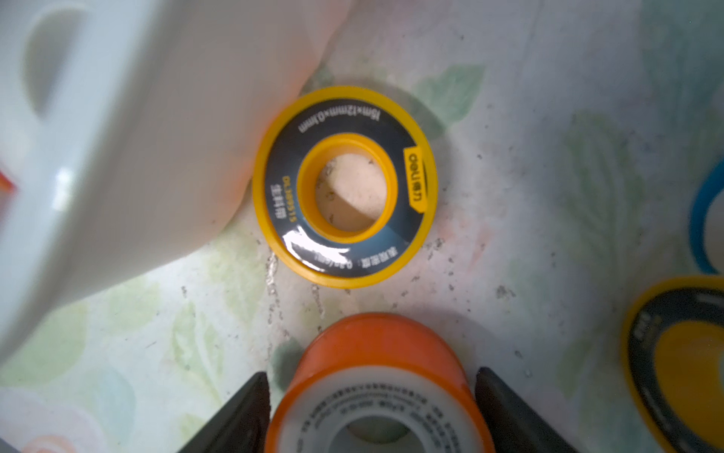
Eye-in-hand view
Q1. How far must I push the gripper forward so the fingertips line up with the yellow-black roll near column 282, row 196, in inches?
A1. Approx. 0.3 inches.

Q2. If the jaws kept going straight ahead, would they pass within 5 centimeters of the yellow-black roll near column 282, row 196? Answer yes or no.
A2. no

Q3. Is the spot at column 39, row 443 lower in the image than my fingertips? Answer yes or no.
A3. Yes.

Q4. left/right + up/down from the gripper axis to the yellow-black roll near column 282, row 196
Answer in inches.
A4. Left: 1.0 inches and up: 2.5 inches.

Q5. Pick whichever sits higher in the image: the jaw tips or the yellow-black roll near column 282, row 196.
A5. The yellow-black roll near column 282, row 196.

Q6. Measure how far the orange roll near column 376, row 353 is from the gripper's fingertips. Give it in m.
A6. About 0.027 meters.

